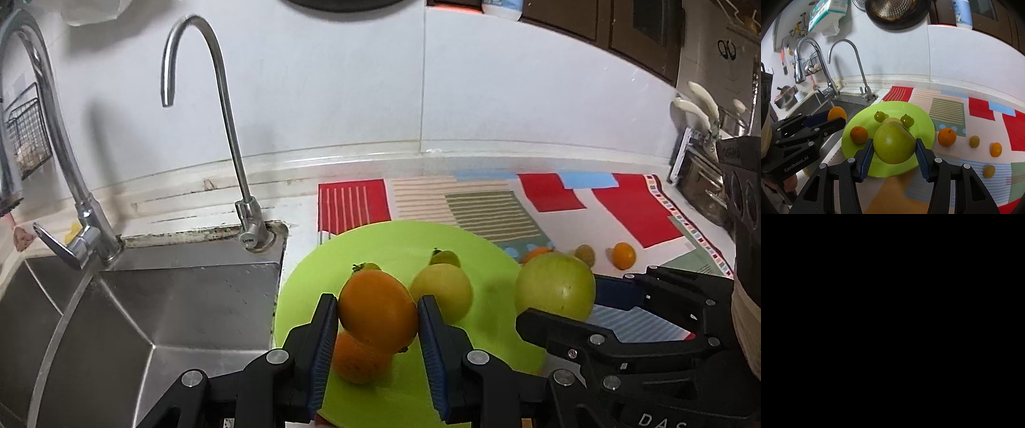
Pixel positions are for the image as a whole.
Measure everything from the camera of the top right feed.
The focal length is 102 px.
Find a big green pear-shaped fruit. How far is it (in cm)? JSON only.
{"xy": [893, 145], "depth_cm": 9.5}
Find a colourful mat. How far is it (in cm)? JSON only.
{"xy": [980, 111], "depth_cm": 23.5}
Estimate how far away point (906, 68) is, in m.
0.353
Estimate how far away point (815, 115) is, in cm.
12.9
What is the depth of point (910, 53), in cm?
30.7
